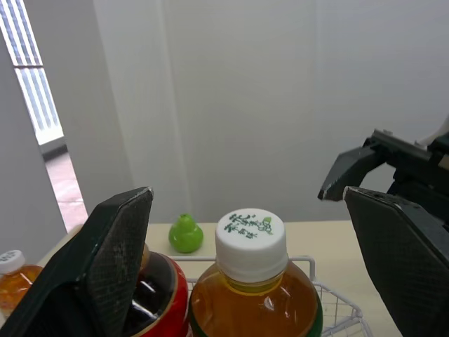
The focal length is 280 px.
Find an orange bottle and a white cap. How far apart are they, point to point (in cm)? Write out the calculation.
Orange bottle: pixel (19, 275), depth ≈ 35.9 cm
White cap: pixel (250, 234), depth ≈ 11.1 cm
Gap in the image plane ≈ 30.4 cm
Depth gap = 35.9 − 11.1 = 24.8 cm
Straight-line distance = √(gap in the image plane² + depth gap²) = √(30.4² + 24.8²) = 39.2 cm
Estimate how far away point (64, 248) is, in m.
0.063
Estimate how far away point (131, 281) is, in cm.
7.6
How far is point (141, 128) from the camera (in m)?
0.839
